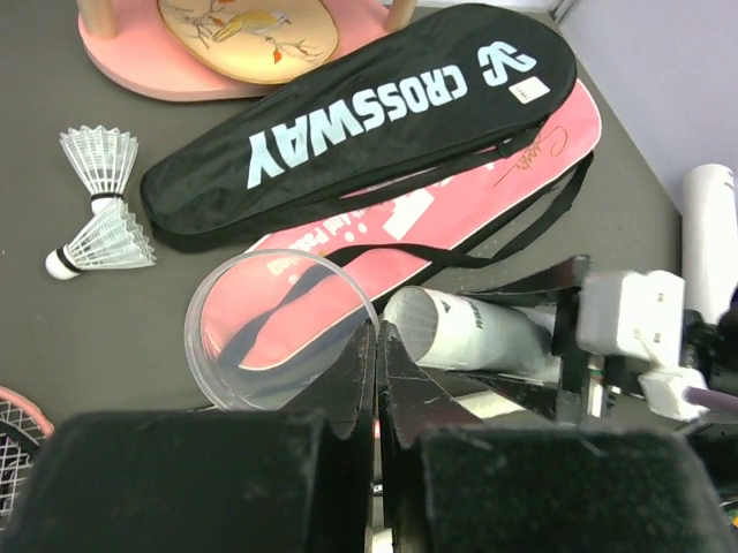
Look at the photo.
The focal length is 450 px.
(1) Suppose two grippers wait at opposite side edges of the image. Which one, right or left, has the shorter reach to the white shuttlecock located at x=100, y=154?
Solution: left
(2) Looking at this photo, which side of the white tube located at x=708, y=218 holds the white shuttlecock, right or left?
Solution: left
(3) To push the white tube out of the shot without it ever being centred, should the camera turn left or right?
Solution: left
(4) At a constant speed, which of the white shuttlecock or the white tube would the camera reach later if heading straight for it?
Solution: the white tube
